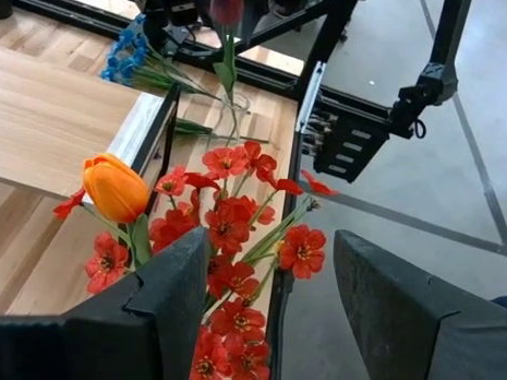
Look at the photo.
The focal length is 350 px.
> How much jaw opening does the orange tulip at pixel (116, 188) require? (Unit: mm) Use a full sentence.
The true width of the orange tulip at pixel (116, 188) is 29 mm.
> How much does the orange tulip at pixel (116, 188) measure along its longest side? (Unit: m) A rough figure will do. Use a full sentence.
The longest visible dimension of the orange tulip at pixel (116, 188) is 0.04 m.
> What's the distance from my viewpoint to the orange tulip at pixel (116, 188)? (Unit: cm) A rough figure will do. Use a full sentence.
In this image, the depth of the orange tulip at pixel (116, 188) is roughly 20 cm.
